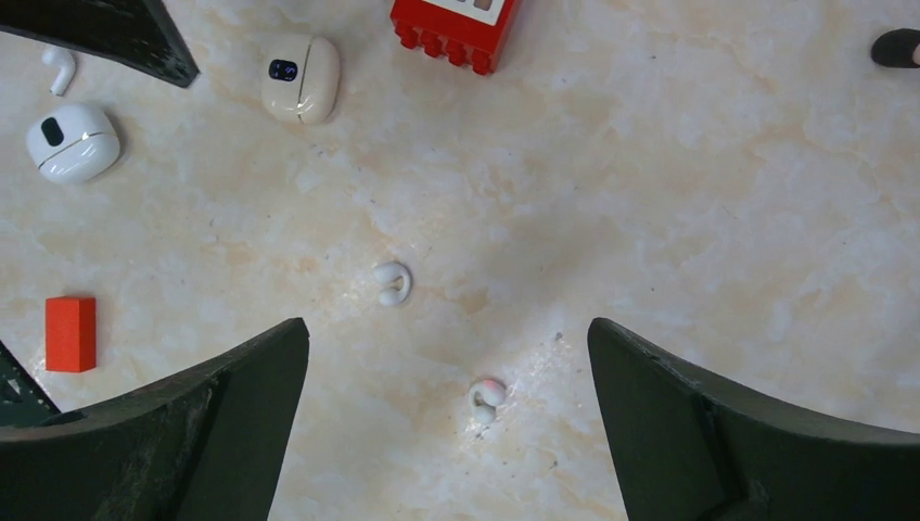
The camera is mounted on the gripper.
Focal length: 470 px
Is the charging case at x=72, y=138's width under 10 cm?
Yes.
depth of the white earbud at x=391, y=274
30.1 cm.
